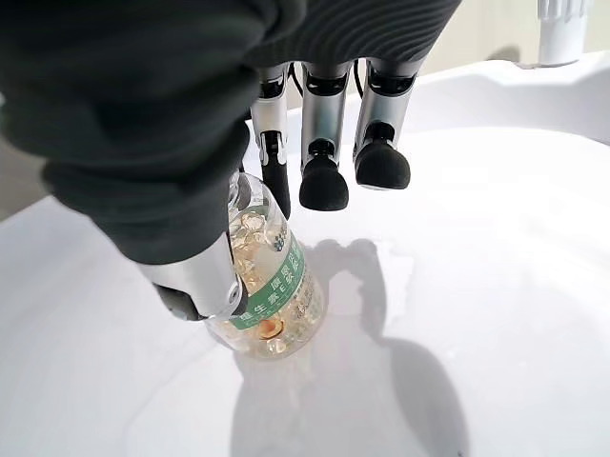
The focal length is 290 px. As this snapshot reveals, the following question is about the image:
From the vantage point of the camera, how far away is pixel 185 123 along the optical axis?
4.8 cm

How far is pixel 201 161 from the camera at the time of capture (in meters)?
0.055

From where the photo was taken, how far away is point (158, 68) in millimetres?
42

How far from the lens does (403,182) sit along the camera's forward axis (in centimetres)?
10.8

